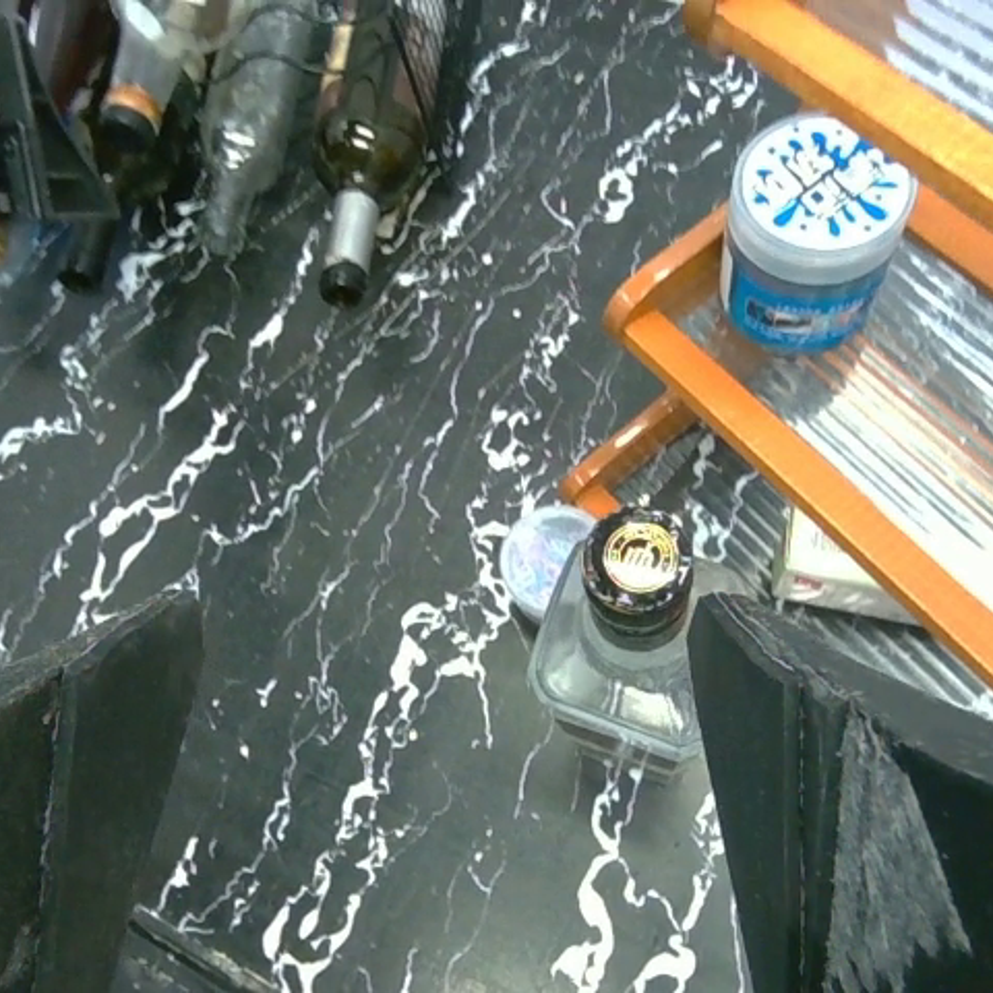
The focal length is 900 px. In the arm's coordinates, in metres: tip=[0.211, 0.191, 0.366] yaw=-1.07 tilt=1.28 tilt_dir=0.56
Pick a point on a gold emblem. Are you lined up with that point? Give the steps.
Gold emblem: pixel (642, 557)
Spot straight below the gripper: (598, 797)
Offset right in the image ≈ 0.032 m
Offset up in the image ≈ 0.034 m
Image right, in the arm's axes = (cos(yaw), sin(yaw)) = (cos(-1.07), sin(-1.07)) = (0.480, -0.877)
Image up, in the arm's axes = (-sin(yaw), cos(yaw)) = (0.877, 0.480)
Move = offset right × image right + offset up × image up = 0.032 × (0.480, -0.877) + 0.034 × (0.877, 0.480) = (0.045, -0.012) m
Goal = tip + move = (0.211, 0.191) + (0.045, -0.012) = (0.256, 0.179) m
Distance to move = √(0.045² + (-0.012)²) = 0.047 m
Lined up (within 0.02 m)? 0.047 ≥ 0.02, so no
